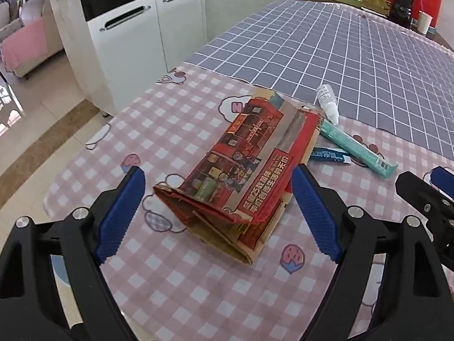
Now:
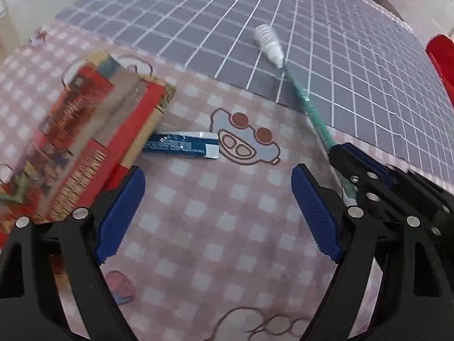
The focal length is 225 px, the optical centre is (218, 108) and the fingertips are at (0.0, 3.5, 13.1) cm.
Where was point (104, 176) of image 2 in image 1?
[289, 173]
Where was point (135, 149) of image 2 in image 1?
[306, 155]
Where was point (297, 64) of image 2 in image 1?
[383, 101]
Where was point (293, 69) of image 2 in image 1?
[382, 105]
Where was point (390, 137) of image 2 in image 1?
[451, 148]
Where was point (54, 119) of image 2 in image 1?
[240, 135]
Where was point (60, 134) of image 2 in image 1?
[247, 146]
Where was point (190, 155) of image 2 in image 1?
[334, 162]
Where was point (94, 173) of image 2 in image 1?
[282, 171]
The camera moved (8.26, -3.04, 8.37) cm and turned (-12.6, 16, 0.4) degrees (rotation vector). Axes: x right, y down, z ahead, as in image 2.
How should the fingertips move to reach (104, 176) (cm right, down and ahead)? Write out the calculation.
Same point in image 1: (289, 173)
Lens distortion: too large to triangulate
Depth by eye ≈ 12.6 cm
Right of the camera ≈ -7.4 cm
Down from the camera ≈ 4.4 cm
From the fingertips = (right, down, depth) − fingertips = (-7.4, 4.4, 12.6) − (0.0, 3.5, 13.1) = (-7.4, 0.9, -0.5) cm
Between the fingers? no
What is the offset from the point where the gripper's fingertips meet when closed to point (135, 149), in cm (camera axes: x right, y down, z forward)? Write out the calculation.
Same point in image 1: (306, 155)
Lens distortion: too large to triangulate
Depth by eye ≈ 14.1 cm
Right of the camera ≈ -5.6 cm
Down from the camera ≈ 2.7 cm
From the fingertips = (right, down, depth) − fingertips = (-5.6, 2.7, 14.1) − (0.0, 3.5, 13.1) = (-5.6, -0.8, 1.0) cm
Between the fingers? no
